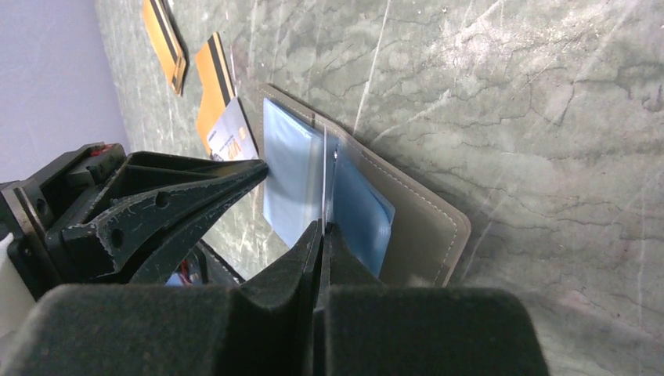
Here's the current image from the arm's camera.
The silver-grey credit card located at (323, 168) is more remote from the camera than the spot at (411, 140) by 3.9 centimetres.
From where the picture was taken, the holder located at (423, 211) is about 14.7 centimetres away.
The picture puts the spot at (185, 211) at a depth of 17.6 centimetres.
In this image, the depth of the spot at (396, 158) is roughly 15.1 centimetres.
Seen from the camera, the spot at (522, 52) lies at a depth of 10.2 centimetres.
